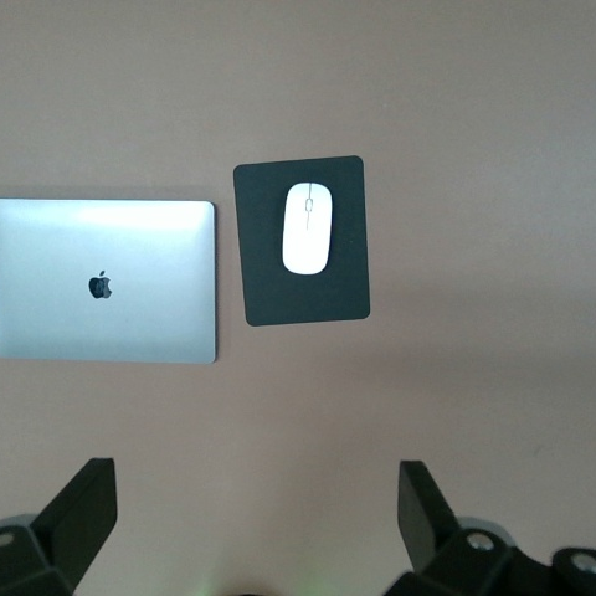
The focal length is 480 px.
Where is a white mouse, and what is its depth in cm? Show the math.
Pixel: (309, 201)
Edges: (304, 274), (309, 183)
Size in pixels = sqrt((309 - 304)**2 + (274 - 183)**2) = 91 px
Physical size ~ 11.2 cm
Distance = focal length * physical size / size in pixels = 480 * 11.2 / 91 = 59.1 cm
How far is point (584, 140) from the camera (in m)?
0.59
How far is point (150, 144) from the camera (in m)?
0.60
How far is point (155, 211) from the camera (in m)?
0.61
